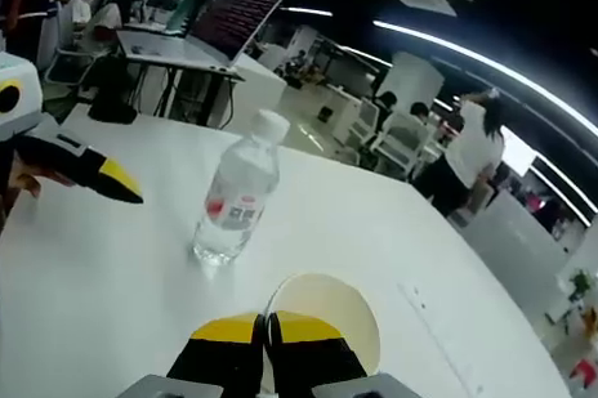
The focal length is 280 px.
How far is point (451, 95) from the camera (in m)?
3.61
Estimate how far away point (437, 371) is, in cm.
28.1
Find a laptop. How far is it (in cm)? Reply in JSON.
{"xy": [241, 7], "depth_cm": 58.7}
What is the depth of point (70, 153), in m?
0.19
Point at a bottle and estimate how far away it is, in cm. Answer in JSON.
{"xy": [246, 177], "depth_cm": 23.9}
